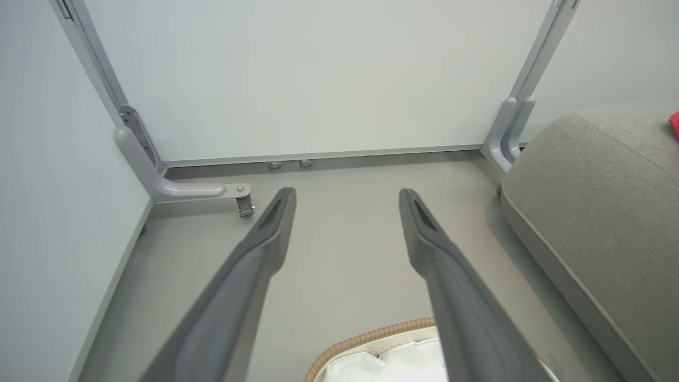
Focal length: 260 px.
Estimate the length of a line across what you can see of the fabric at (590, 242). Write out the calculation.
Real size: about 41.0 cm
Endpoints: (590, 108), (590, 331)
Size in the image = 331 - 108 = 223 px
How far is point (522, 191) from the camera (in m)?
0.551
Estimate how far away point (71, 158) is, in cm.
36.2
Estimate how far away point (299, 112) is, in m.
0.644
